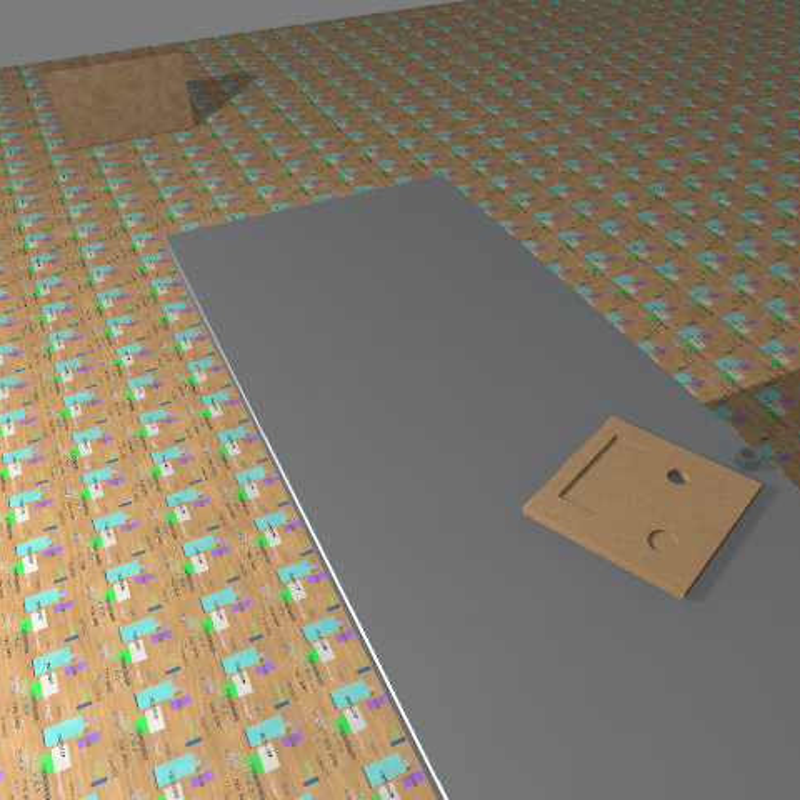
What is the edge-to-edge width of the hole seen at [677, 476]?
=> 0.024 m
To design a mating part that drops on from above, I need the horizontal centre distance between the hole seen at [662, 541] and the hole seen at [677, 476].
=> 0.101 m
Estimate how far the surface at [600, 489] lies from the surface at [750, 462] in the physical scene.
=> 0.177 m
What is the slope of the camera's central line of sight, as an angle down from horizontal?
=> 39°
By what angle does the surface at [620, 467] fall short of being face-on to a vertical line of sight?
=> 1°
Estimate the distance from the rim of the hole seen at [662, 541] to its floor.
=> 0.003 m
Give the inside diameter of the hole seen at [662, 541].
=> 0.031 m
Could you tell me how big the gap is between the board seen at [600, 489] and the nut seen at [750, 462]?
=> 0.017 m
